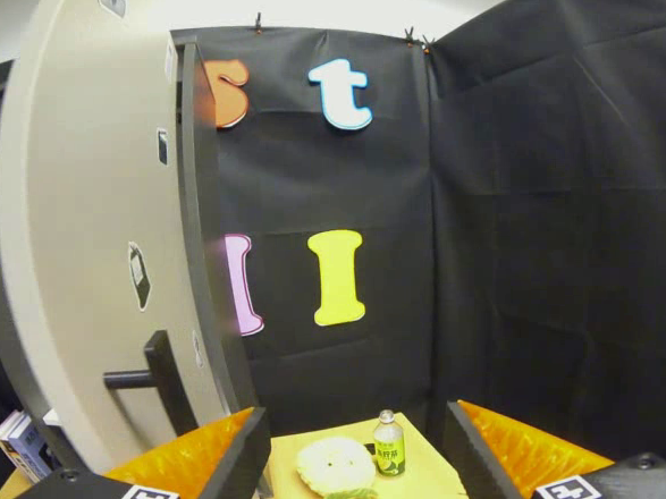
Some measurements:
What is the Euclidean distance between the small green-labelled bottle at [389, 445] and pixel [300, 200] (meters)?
~0.745 m
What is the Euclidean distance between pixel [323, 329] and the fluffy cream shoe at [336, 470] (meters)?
~0.516 m
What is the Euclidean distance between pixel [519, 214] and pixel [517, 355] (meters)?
~0.440 m
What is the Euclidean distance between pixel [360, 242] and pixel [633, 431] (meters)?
~0.949 m
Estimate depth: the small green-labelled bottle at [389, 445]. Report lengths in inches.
24.9 in or so.
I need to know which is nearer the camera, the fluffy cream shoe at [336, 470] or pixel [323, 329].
It looks like the fluffy cream shoe at [336, 470] is nearer.
